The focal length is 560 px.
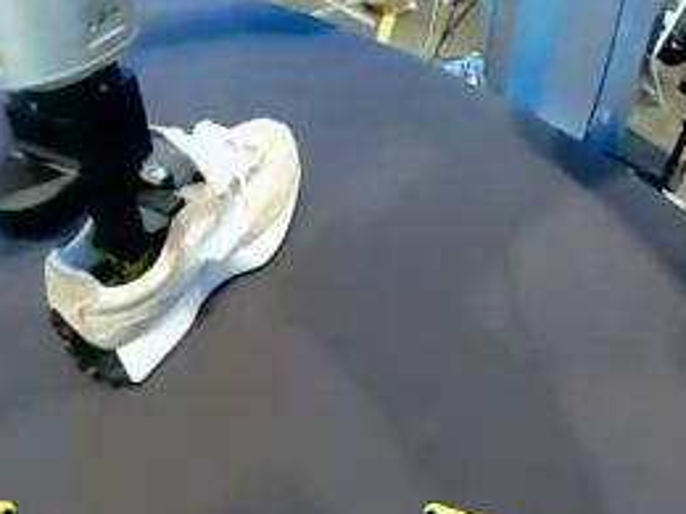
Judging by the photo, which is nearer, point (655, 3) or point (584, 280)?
point (584, 280)

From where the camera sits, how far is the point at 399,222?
1.736 feet

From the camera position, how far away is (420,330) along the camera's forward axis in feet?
1.499

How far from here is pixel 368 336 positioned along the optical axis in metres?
0.453

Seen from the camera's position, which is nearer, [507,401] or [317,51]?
[507,401]

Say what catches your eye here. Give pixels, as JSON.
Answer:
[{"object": "sneaker", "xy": [191, 212]}]

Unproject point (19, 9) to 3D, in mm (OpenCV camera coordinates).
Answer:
(-150, -127, 220)

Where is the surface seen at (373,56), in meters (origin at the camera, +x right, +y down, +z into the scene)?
(0.049, -0.266, 0.714)

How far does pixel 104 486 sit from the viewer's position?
14.27 inches

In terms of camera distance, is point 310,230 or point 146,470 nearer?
point 146,470

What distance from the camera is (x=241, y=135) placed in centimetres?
49.8

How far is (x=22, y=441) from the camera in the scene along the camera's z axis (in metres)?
0.379

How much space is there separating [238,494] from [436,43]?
2.182 meters

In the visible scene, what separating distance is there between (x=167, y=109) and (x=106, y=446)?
42.6 cm

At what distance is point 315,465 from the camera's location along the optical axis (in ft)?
1.257

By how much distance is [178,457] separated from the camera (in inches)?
15.02

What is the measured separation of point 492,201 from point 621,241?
14.4 centimetres

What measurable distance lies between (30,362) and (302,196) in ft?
0.994
